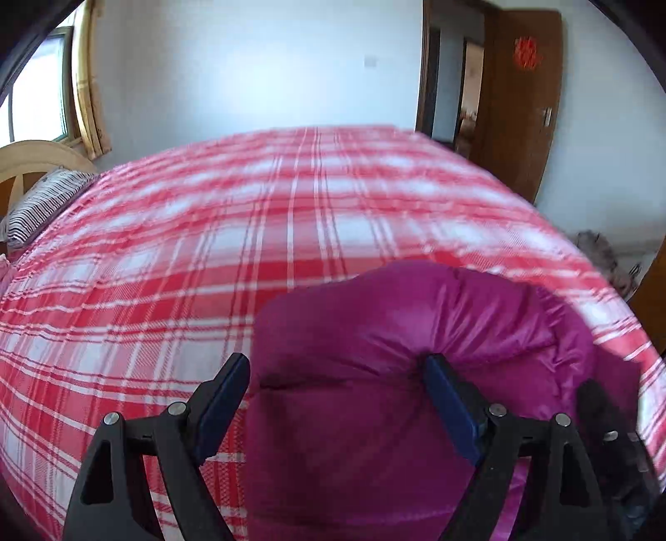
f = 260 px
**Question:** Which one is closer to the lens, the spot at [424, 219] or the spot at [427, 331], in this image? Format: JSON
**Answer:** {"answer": "spot at [427, 331]"}

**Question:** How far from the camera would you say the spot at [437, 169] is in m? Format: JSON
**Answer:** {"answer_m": 0.526}

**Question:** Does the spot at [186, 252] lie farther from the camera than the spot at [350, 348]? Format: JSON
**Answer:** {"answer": true}

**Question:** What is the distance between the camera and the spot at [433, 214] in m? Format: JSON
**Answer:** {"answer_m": 0.359}

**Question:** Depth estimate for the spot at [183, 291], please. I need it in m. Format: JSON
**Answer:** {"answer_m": 0.244}

